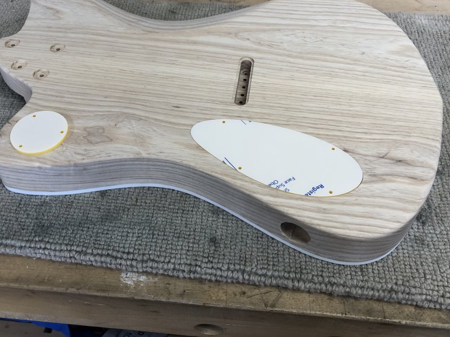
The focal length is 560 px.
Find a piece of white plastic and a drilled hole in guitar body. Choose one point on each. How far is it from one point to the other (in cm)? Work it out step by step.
Piece of white plastic: pixel (279, 156), depth ≈ 48.8 cm
Drilled hole in guitar body: pixel (244, 81), depth ≈ 55.2 cm
Gap in the image plane ≈ 7.5 cm
Depth gap = 55.2 − 48.8 = 6.4 cm
Distance = √(gap in the image plane² + depth gap²) = √(7.5² + 6.4²) = 9.9 cm
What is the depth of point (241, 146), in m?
0.495
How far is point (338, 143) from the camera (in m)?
0.491
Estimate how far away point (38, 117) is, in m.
0.520
